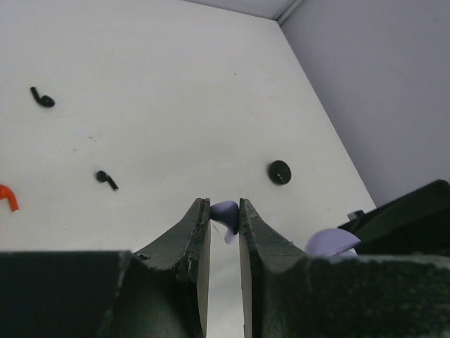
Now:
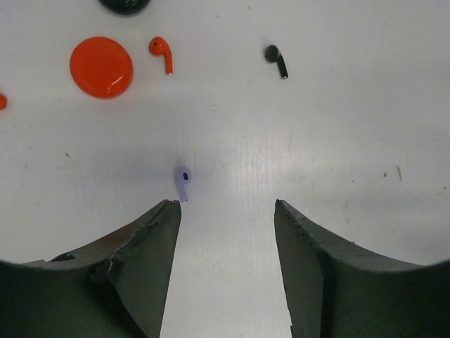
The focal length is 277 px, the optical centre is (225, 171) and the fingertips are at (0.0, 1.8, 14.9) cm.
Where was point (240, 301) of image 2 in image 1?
out of view
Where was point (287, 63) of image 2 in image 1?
[115, 179]
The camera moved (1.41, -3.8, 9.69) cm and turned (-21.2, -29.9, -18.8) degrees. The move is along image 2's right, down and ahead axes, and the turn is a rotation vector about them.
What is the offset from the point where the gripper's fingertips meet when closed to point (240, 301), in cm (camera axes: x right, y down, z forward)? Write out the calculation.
Same point in image 1: out of view, so can't triangulate
Depth by eye ≈ 27.1 cm
Right of the camera = (x - centre x) · depth / focal length = (240 - 225) · 27.1 / 277 = 1.5 cm
Down from the camera = (y - centre y) · depth / focal length = (301 - 171) · 27.1 / 277 = 12.7 cm
Offset = (right, down, depth) - fingertips = (1.5, 12.7, 27.1) - (0.0, 1.8, 14.9) = (1.5, 10.9, 12.2) cm
Between the fingers? no
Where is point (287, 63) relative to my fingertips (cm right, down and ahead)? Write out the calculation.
Same point in image 1: (115, 179)
Lens distortion: small
Corrected for the turn = (115, 179) rotated by (21.2, 29.9, 18.8) degrees = (283, 62)
Shift in x = 283 - 287 = -4 px, too small to triangulate
Depth by eye ≈ 25.7 cm
Right of the camera ≈ 5.8 cm
Down from the camera ≈ -10.2 cm
Offset = (right, down, depth) - fingertips = (5.8, -10.2, 25.7) - (0.0, 1.8, 14.9) = (5.8, -12.0, 10.8) cm
Between the fingers? no
